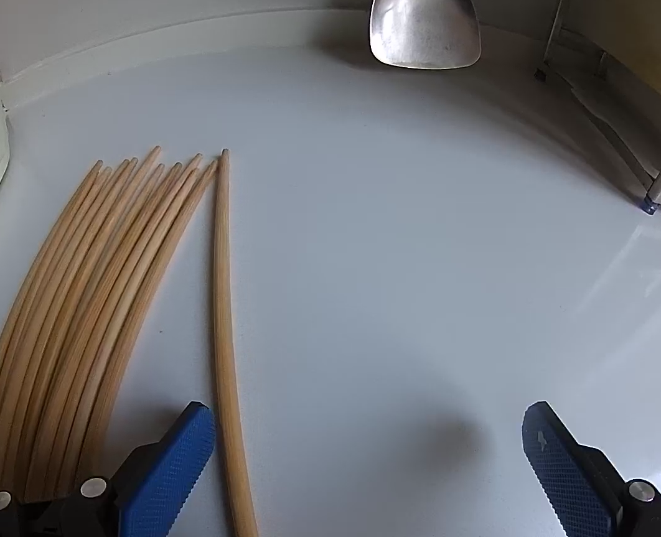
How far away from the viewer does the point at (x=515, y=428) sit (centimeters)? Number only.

11.3

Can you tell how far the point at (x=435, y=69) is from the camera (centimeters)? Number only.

28.5

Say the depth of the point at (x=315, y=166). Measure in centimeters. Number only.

20.4

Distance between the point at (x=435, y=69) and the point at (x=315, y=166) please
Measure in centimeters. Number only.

16.8

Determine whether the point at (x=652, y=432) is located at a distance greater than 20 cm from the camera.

no

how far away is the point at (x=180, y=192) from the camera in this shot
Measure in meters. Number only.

0.187

